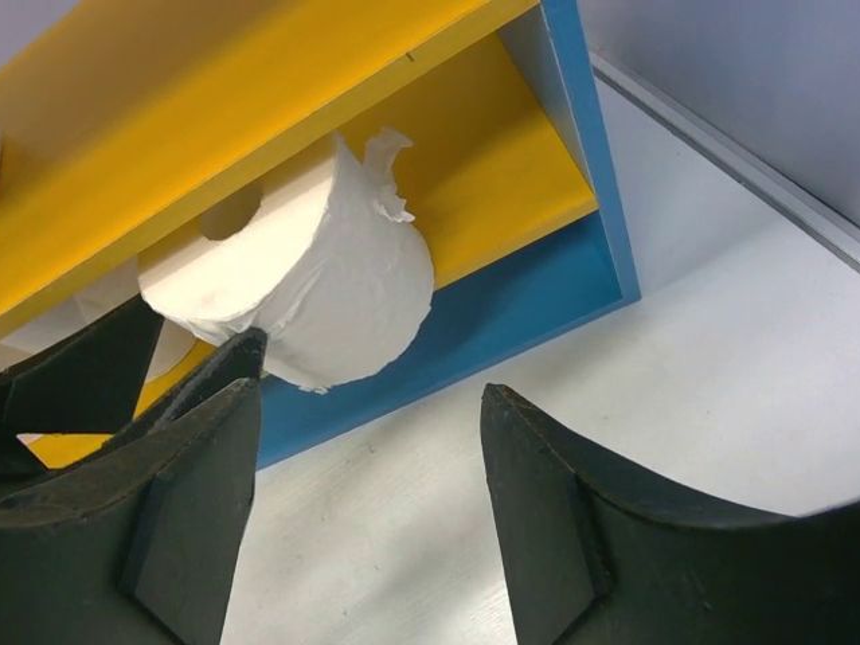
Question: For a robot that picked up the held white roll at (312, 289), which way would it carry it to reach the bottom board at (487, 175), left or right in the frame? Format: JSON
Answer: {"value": "right"}

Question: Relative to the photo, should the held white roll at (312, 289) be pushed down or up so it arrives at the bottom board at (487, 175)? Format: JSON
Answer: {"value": "up"}

